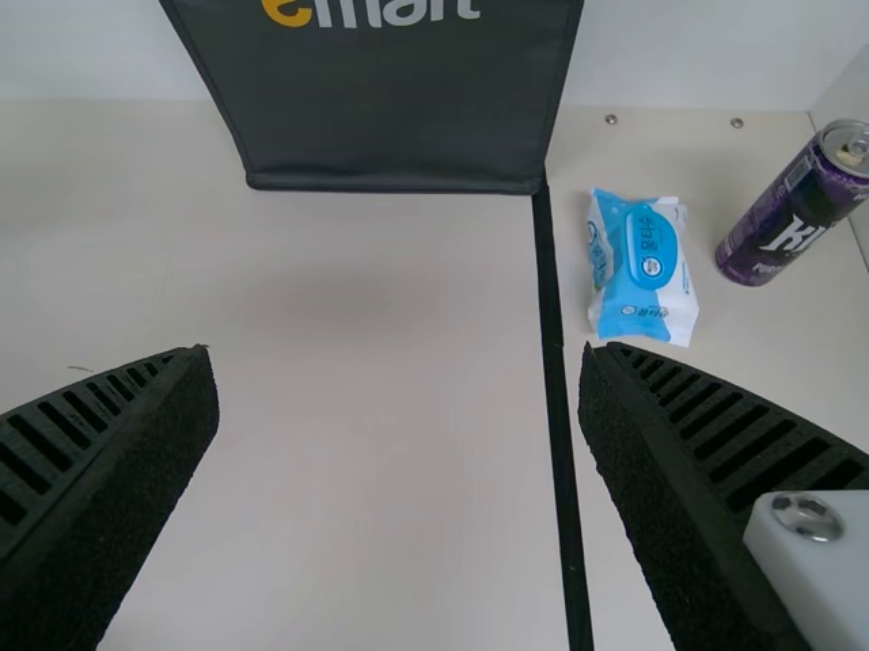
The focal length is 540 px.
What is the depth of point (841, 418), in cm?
44.5
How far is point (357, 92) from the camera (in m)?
0.429
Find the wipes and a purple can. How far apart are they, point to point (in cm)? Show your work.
Wipes: at (645, 271), depth ≈ 43.8 cm
Purple can: at (799, 204), depth ≈ 40.1 cm
Offset across the image ≈ 11.4 cm
Depth offset = 43.8 - 40.1 = 3.7 cm
Total distance = √(offset across the image² + depth offset²) = √(11.4² + 3.7²) = 12.0 cm
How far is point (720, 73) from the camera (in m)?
0.554
